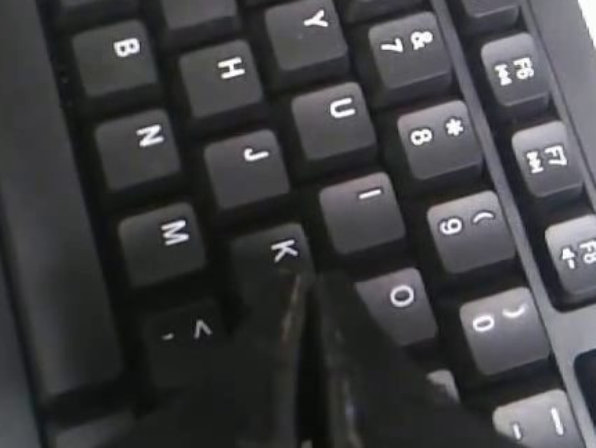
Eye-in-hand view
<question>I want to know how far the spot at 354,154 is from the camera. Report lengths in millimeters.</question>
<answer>135 mm</answer>
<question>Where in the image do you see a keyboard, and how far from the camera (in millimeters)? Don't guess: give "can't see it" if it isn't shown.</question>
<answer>220,69, 136 mm</answer>
